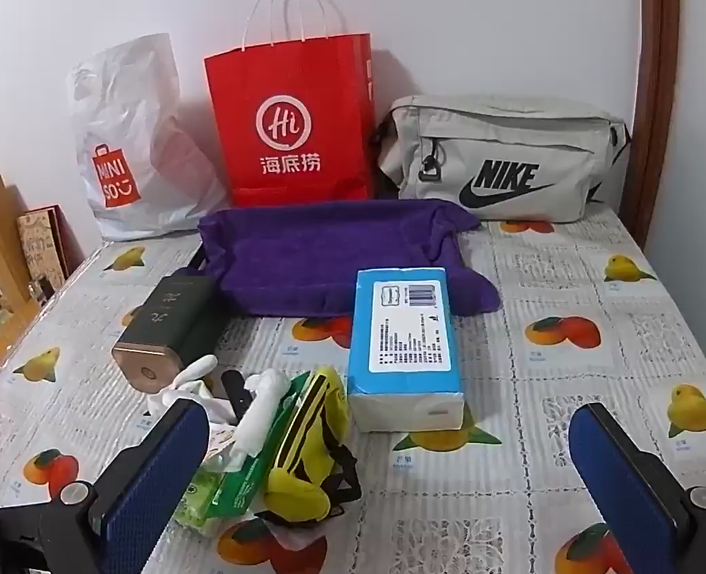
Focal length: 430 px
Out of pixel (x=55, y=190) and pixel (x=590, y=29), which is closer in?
pixel (x=590, y=29)
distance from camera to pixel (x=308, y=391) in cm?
28.8
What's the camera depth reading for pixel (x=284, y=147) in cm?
60.9
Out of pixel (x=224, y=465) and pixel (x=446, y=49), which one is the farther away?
pixel (x=446, y=49)
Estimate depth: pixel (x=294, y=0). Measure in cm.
58.1
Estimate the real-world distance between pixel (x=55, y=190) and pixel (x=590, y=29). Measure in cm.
118.0
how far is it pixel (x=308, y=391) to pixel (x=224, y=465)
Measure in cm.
8.0
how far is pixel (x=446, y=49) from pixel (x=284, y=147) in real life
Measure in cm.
31.1
